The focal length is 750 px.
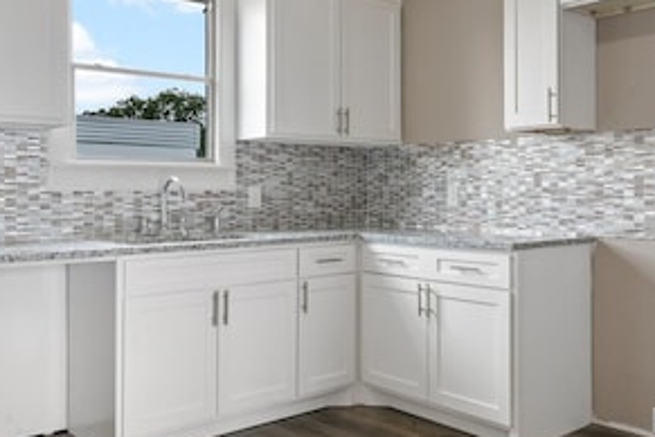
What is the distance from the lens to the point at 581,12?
351 centimetres

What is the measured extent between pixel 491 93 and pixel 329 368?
1.72 meters

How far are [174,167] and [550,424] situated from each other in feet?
7.48

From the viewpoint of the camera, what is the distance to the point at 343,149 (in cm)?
492

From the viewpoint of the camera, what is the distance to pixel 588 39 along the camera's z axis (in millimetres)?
3561

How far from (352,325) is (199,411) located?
961 millimetres

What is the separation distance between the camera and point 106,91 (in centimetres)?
387

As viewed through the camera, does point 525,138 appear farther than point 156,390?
Yes

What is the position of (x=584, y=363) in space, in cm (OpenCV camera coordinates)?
(124, 70, 361)

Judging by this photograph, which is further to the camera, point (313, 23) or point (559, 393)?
point (313, 23)

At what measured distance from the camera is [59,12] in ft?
10.9

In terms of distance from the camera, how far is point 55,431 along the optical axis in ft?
12.1

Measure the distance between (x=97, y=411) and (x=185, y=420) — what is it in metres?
0.38

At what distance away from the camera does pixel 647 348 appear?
3.42m

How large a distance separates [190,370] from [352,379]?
3.26 feet

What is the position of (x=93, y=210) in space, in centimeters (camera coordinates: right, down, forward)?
(-115, -4, 378)

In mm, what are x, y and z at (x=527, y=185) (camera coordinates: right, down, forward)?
(1061, -174, 3924)

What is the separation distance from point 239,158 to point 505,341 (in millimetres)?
1868

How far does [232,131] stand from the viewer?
4.27 metres

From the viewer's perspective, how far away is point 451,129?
4341 millimetres
